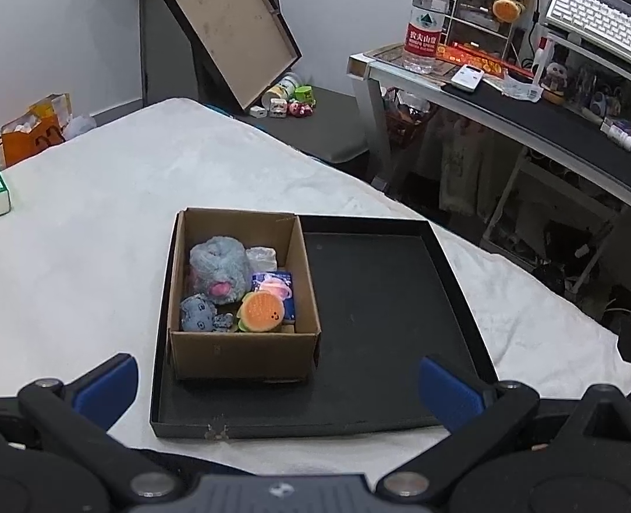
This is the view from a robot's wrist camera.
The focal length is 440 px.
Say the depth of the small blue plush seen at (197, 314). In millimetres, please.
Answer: About 488 millimetres.
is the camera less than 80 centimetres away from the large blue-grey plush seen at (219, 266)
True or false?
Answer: True
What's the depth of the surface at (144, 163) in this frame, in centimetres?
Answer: Around 80.1 centimetres.
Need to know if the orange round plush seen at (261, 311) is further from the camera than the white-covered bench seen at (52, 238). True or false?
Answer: False
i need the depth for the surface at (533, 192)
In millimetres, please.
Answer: 1101 millimetres or so.
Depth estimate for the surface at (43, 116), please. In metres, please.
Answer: 1.382 metres.
